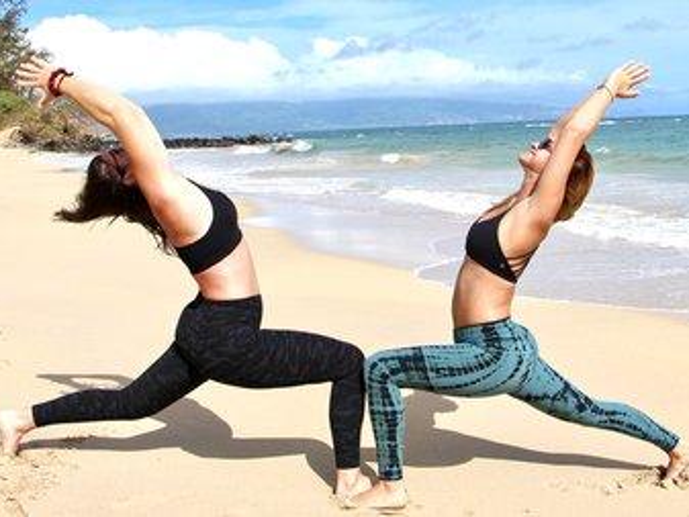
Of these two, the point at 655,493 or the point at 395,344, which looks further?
the point at 395,344

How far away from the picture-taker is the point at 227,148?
3106 inches

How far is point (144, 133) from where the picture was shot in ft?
12.3

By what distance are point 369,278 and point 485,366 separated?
5.83 meters

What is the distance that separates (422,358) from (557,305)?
432cm

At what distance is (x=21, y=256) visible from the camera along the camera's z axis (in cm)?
1098

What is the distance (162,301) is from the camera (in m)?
8.22

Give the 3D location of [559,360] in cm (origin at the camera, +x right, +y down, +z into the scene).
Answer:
(125, 60, 622)

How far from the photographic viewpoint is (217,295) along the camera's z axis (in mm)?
3853

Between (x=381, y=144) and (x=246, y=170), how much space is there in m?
43.5

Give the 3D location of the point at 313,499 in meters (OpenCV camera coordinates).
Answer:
(-0.12, 0.92, 4.10)

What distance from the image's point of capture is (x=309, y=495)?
4.14 m

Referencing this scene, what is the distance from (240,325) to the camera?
3.87 meters

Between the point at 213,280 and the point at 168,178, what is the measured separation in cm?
39

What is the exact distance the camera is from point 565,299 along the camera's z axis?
8.35 meters

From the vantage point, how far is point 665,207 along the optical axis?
16116mm

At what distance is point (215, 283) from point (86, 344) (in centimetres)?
298

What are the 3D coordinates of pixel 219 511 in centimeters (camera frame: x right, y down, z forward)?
(-46, 93, 393)

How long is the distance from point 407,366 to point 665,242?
27.6ft

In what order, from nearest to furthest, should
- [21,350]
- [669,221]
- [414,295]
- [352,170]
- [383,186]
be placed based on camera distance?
[21,350], [414,295], [669,221], [383,186], [352,170]

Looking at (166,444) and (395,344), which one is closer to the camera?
(166,444)

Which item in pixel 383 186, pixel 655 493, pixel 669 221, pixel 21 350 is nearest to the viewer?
pixel 655 493

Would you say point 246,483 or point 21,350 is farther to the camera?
point 21,350
